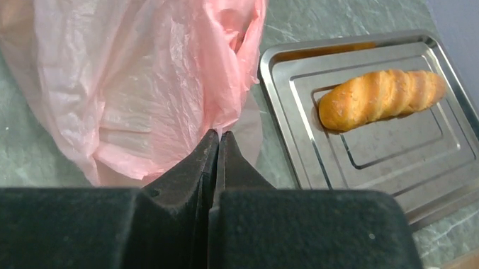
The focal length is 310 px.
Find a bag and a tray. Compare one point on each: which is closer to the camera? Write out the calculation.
Bag: pixel (127, 10), depth ≈ 16.0 cm
Tray: pixel (423, 157), depth ≈ 41.5 cm
Compare the depths: 16.0 < 41.5
Closer to the camera: bag
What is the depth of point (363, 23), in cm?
47.3
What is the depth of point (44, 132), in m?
0.276
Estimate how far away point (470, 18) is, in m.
0.492
